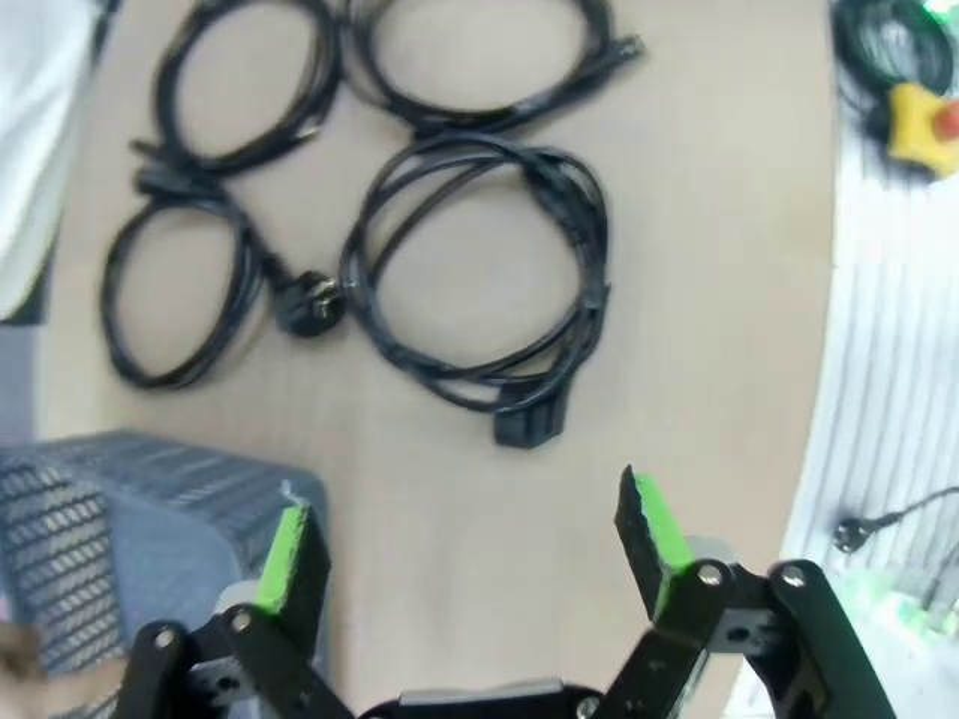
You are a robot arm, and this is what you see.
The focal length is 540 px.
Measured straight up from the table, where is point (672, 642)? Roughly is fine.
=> Approx. 24 cm
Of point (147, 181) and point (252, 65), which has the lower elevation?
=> Point (252, 65)
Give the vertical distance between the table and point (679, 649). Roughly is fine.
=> Approx. 24 cm
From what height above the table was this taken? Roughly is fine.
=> Approx. 32 cm
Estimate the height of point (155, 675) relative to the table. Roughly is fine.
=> Approx. 26 cm
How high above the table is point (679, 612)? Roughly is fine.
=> Approx. 23 cm
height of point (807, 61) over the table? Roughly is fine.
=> Approx. 0 cm
